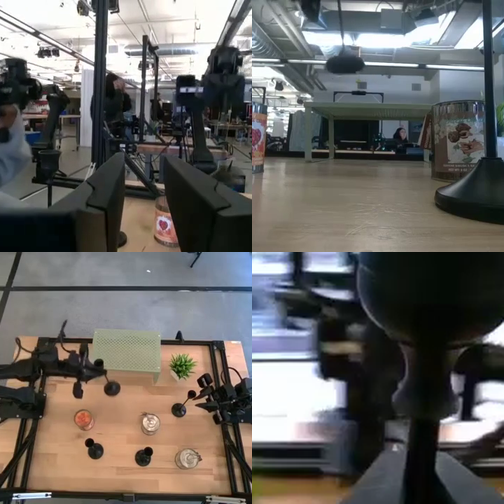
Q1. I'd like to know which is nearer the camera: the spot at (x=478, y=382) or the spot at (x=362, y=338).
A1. the spot at (x=362, y=338)

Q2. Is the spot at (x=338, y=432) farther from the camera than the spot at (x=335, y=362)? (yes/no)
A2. yes

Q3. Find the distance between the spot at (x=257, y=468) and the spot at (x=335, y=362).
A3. approx. 29.5 cm

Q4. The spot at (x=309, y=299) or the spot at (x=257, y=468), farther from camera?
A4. the spot at (x=309, y=299)

